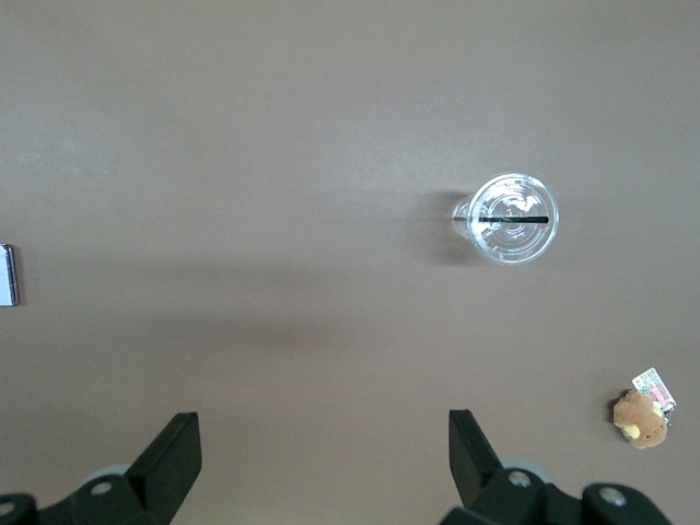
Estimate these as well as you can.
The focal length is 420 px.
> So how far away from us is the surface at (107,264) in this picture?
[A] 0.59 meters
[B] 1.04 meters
[A]
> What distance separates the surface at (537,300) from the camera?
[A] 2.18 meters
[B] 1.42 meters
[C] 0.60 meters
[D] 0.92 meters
[C]
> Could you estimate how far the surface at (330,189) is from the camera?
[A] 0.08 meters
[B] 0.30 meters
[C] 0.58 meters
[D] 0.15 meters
[C]
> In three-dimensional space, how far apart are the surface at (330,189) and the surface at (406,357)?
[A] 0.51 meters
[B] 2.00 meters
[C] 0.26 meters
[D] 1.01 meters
[C]
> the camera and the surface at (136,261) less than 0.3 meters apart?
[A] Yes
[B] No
[B]
